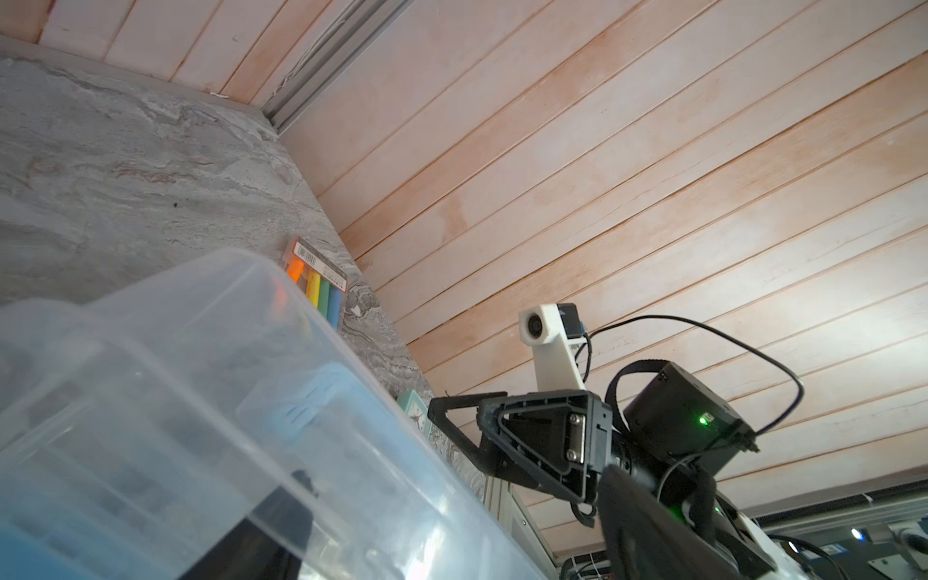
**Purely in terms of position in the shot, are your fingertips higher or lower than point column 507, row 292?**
lower

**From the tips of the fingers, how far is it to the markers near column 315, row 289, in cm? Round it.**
38 cm

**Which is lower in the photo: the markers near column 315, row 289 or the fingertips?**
the fingertips

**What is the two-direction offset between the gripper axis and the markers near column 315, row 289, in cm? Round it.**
left by 18 cm, then down by 9 cm

